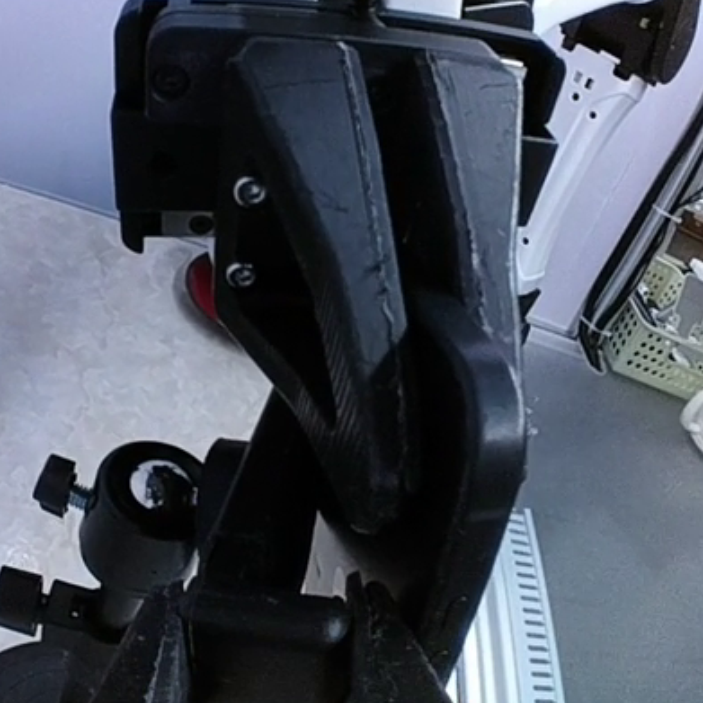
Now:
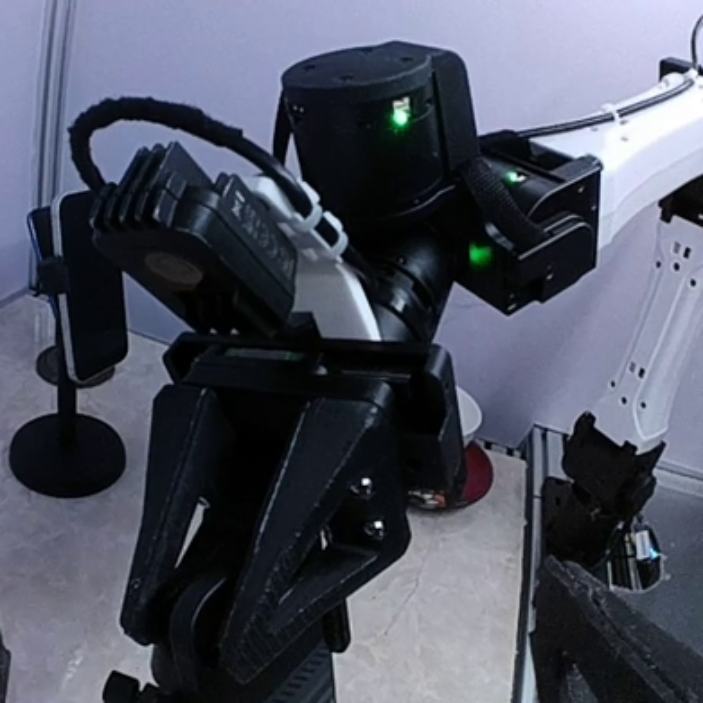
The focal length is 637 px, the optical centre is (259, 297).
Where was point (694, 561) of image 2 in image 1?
[559, 417]
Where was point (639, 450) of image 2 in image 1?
[514, 293]
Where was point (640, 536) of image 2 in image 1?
hidden
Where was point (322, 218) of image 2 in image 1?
moved
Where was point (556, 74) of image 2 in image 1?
out of view
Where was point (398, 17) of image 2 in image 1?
out of view
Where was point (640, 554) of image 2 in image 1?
hidden
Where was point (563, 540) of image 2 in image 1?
hidden
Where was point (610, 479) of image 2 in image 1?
hidden
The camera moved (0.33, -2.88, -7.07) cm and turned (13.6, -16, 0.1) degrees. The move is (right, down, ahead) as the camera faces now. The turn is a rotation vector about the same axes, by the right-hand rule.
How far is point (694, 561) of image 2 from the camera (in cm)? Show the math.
In image 1: (559, 417)
Lens distortion: too large to triangulate
Depth by eye ≈ 52.8 cm
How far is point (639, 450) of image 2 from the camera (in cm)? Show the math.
In image 1: (514, 293)
Lens distortion: too large to triangulate
Depth by eye ≈ 45.4 cm
